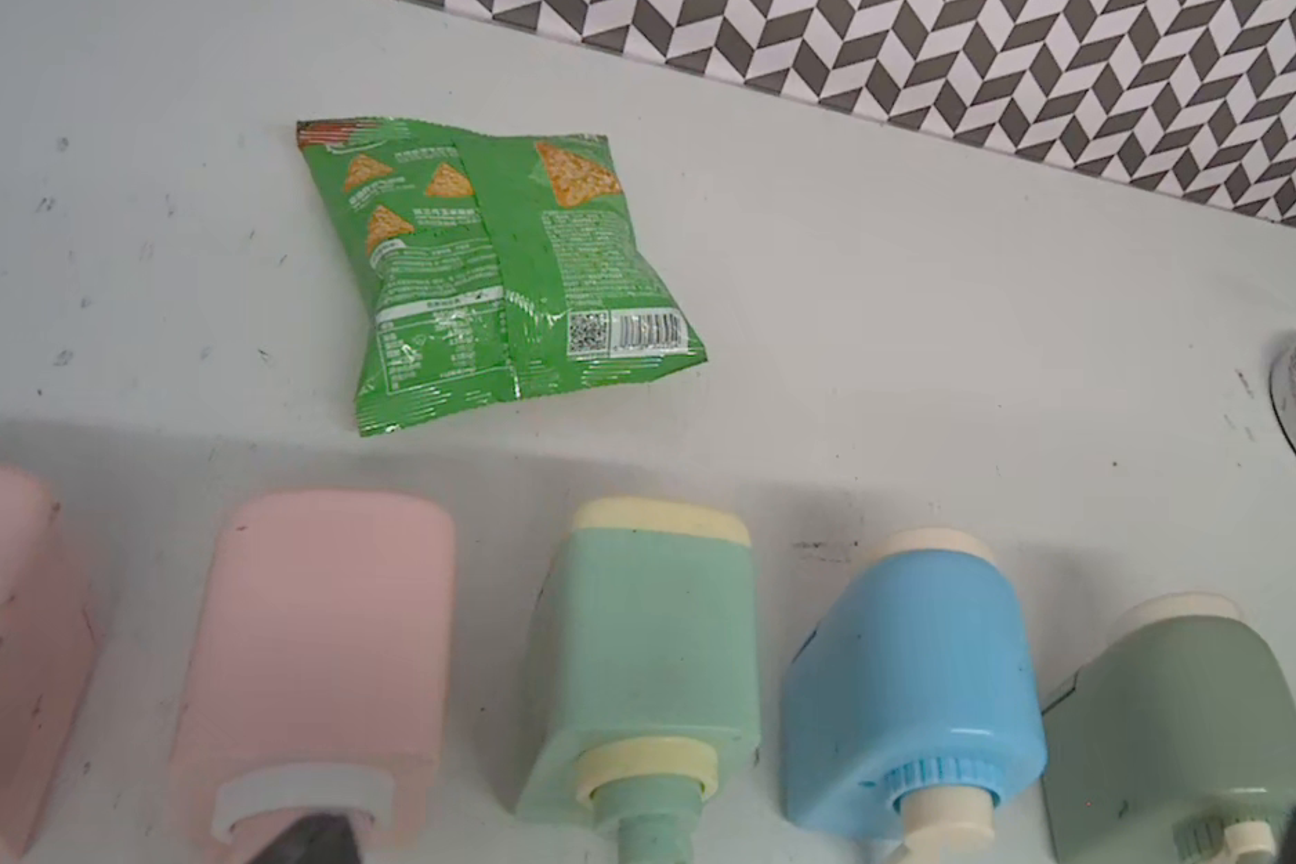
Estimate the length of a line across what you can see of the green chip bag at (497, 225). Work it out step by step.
Actual span ≈ 11.1 cm
Opposite edges: (479, 134), (532, 396)
Span in pixels = √((532 − 479)² + (396 − 134)²) = 267 px
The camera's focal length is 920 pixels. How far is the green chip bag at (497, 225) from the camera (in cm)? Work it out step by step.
Depth = focal length × actual span ÷ span in pixels = 920 × 11.1 ÷ 267 = 38.2 cm
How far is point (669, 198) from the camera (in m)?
0.485
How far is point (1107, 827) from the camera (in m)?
0.302
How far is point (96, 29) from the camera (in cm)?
41.1
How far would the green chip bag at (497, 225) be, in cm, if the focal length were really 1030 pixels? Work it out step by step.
Depth = focal length × actual span ÷ span in pixels = 1030 × 11.1 ÷ 267 = 42.8 cm
